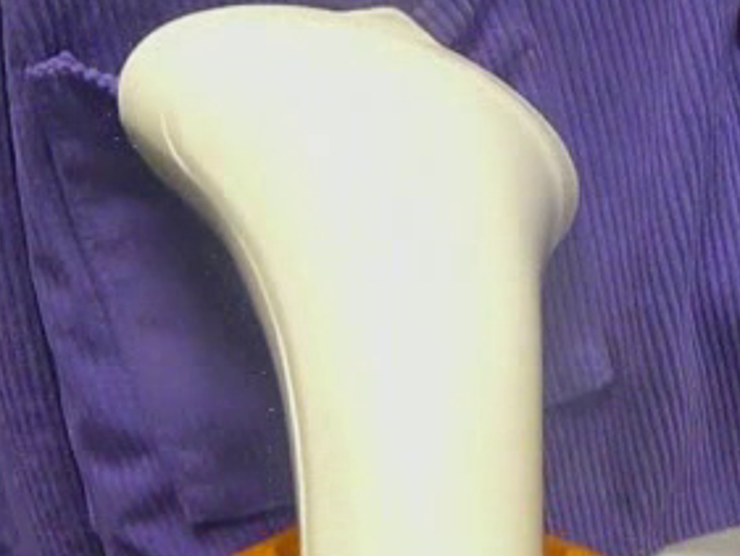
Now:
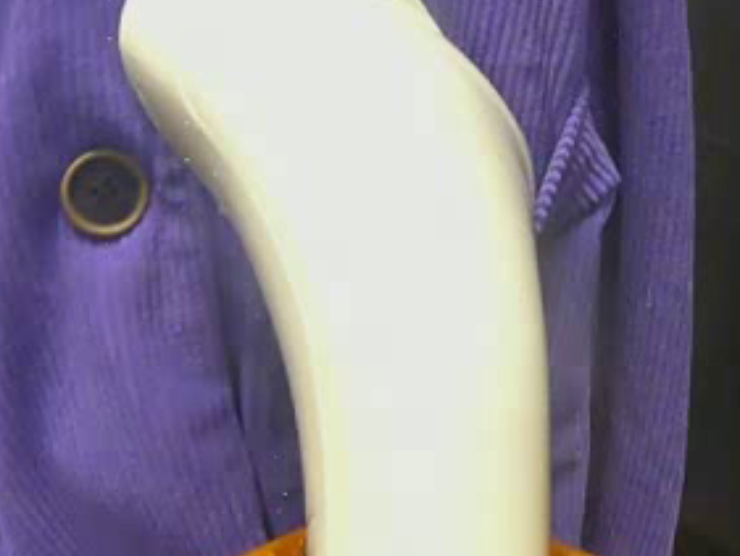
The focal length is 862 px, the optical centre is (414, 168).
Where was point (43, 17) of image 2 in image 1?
out of view
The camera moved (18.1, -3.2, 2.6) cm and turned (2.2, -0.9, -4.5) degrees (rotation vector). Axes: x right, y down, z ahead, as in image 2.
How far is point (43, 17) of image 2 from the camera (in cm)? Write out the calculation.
Same point in image 1: out of view, so can't triangulate
Estimated depth ≈ 19.2 cm
